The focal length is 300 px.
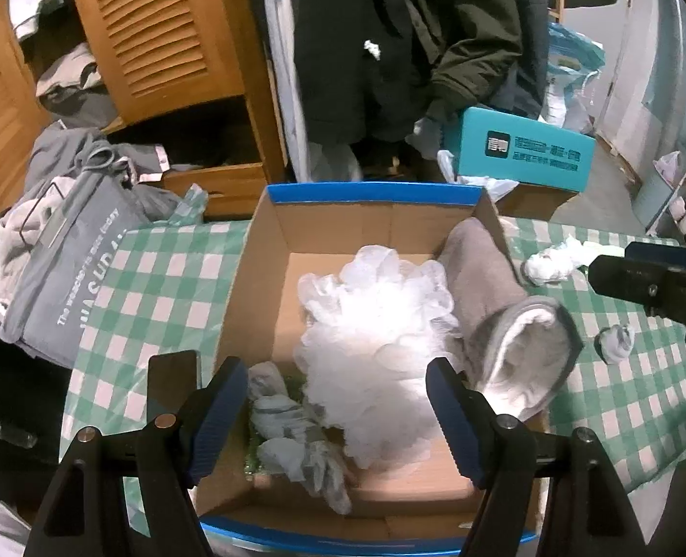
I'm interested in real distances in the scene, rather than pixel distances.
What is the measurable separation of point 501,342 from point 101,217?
0.570 meters

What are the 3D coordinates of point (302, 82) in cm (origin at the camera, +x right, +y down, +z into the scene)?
(-7.4, -36.9, 47.0)

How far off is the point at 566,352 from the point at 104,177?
0.641m

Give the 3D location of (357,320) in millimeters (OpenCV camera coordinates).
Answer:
(10, 27, 192)

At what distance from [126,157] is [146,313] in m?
0.647

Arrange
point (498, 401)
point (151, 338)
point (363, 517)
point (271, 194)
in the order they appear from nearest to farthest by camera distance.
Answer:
1. point (498, 401)
2. point (363, 517)
3. point (271, 194)
4. point (151, 338)

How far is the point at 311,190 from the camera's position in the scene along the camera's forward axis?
287 mm

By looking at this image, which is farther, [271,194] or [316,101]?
[316,101]

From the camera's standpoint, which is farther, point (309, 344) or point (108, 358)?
point (108, 358)

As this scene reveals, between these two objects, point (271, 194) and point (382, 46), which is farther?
point (382, 46)

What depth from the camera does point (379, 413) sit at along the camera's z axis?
17.3 centimetres

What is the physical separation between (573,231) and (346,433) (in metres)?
0.434

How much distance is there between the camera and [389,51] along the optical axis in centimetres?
42.7

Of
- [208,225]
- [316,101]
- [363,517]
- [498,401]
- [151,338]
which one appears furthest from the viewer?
[316,101]

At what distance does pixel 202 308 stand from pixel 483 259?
1.060 feet

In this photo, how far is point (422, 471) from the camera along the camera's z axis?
0.231 meters

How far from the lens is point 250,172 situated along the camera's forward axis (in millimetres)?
743

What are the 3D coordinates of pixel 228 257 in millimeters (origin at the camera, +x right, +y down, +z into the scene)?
(-155, -28, 384)

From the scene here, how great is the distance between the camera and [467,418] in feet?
0.239

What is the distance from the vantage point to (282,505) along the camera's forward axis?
21.9cm

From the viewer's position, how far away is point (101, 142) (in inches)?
13.78

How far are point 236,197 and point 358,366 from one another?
2.552 ft

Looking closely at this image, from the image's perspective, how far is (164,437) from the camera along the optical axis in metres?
0.061
